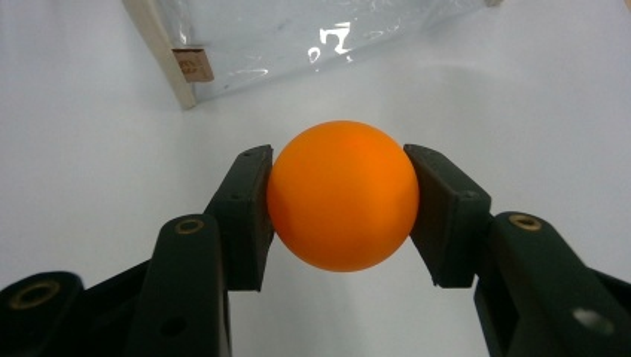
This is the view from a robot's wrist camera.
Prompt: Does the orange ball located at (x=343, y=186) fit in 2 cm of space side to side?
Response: No

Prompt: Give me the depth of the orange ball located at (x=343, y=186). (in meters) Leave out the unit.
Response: 0.083

